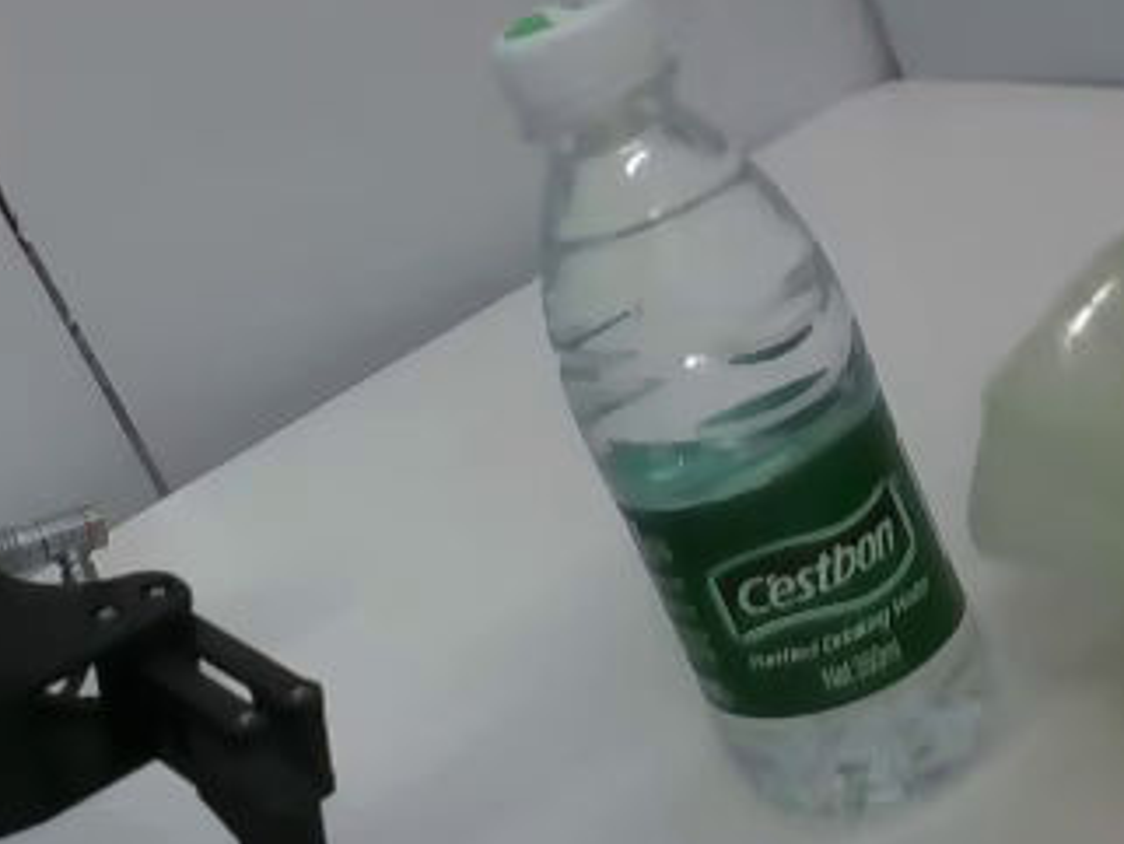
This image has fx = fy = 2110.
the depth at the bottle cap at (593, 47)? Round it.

The depth is 40cm.

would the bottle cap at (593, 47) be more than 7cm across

nope

